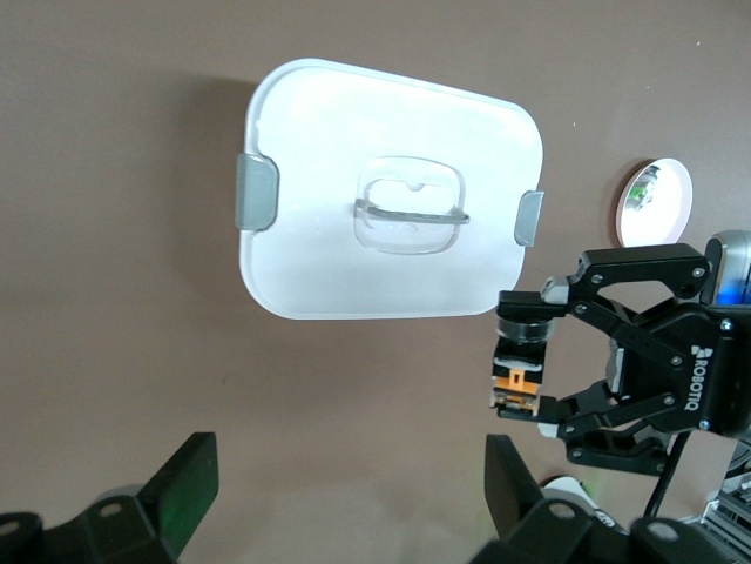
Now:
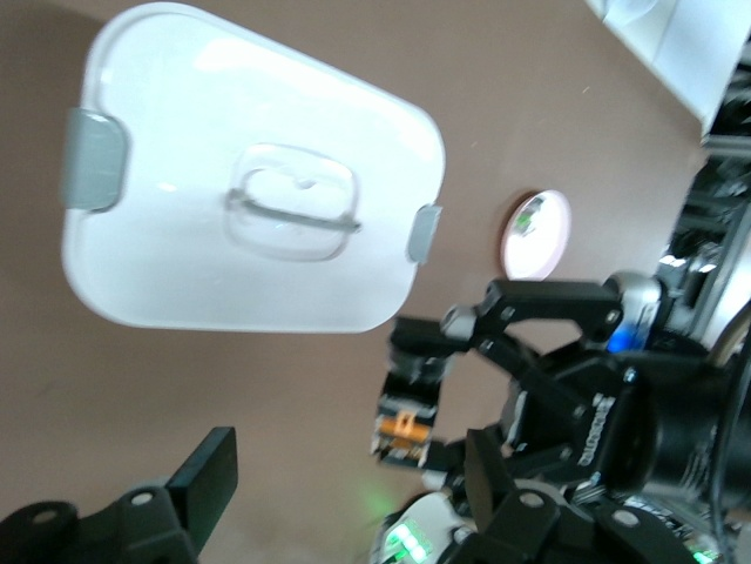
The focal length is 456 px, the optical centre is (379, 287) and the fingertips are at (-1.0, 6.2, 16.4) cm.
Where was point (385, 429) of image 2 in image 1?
[501, 386]
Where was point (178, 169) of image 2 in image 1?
[315, 189]
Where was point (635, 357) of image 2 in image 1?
[737, 309]
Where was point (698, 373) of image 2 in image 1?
out of view
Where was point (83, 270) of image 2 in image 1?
[253, 278]
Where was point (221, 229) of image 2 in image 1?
[352, 234]
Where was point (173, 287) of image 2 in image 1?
[318, 285]
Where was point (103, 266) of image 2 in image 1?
[266, 273]
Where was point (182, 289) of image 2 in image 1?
[326, 286]
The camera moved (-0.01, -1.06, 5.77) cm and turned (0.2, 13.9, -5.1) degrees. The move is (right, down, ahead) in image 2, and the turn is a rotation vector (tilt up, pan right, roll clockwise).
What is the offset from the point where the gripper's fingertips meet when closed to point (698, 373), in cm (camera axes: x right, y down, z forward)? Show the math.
Match in image 1: out of view, so can't triangulate
Depth: about 23.1 cm
Right of the camera: about 16.4 cm
Down from the camera: about 4.4 cm
From the fingertips = (right, down, depth) - fingertips = (16.4, 4.4, 23.1) - (-1.0, 6.2, 16.4) = (17.4, -1.8, 6.7) cm
Between the fingers? no
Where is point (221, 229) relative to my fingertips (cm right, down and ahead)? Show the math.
Match in image 1: (352, 234)
Lens distortion: small
Corrected for the turn = (352, 234) rotated by (-0.2, -13.9, 5.1) degrees = (242, 226)
Disparity in x = 242 - 221 = 21 px
Pixels from centre = 242 - 379 = -137 px
Depth = (focal length * move right - pixels from centre * move ahead) / disparity = (456 * (-0.01) - (-137) * 5.77) / 21 = (-4.56 - (-790.49)) / 21 = 785.93 / 21 = 37.4 cm
Right of the camera = (x - centre x) * depth / focal length = (221 - 379) * 37.4 / 456 = -13.0 cm
Down from the camera = (y - centre y) * depth / focal length = (229 - 287) * 37.4 / 456 = -4.8 cm
From the fingertips = (right, down, depth) - fingertips = (-13.0, -4.8, 37.4) - (-1.0, 6.2, 16.4) = (-12.0, -11.0, 21.0) cm
Between the fingers? no
